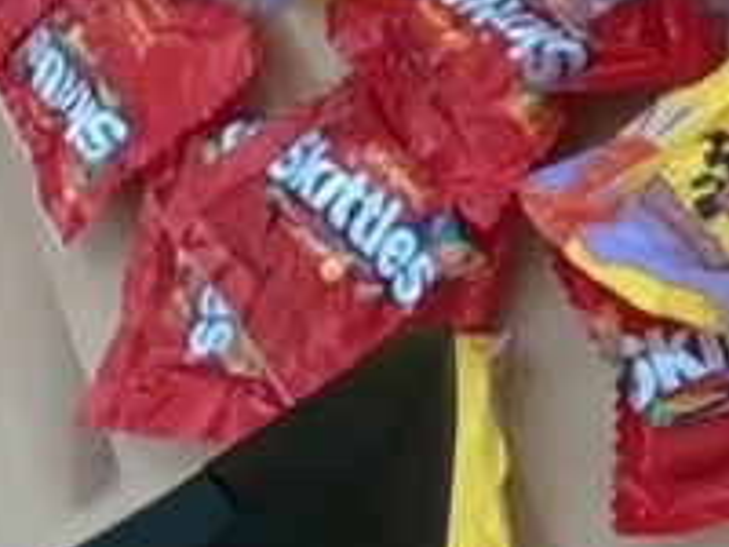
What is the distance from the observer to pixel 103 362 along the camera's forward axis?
299 mm

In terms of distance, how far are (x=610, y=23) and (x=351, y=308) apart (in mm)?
80

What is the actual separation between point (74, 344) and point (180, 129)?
6.5 centimetres

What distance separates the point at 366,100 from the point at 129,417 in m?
0.092

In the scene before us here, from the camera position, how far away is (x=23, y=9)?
0.332 meters

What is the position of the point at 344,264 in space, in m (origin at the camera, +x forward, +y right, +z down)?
(0.258, -0.003, -0.002)

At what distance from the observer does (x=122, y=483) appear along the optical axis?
1.009 ft

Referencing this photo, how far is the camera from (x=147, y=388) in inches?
11.35

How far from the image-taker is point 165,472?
30.0 centimetres

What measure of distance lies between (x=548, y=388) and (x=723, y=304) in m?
0.060

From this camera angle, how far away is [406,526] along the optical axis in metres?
0.086

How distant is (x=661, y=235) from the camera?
21.2 centimetres

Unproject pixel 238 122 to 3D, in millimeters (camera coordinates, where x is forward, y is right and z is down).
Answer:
(292, -29, -37)

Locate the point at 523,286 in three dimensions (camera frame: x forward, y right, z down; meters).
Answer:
(0.253, 0.034, 0.003)

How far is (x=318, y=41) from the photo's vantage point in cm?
28.9

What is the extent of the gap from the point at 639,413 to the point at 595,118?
0.065 m

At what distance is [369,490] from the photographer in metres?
0.077
